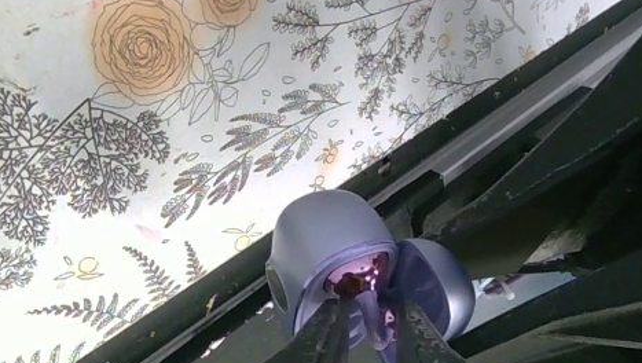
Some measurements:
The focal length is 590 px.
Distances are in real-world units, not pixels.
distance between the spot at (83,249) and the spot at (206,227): 5.5 cm.
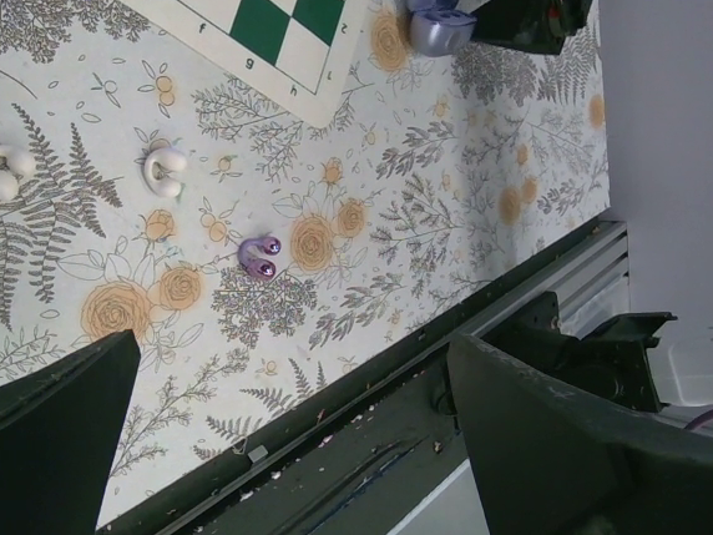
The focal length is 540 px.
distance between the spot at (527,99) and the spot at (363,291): 29.1 cm.
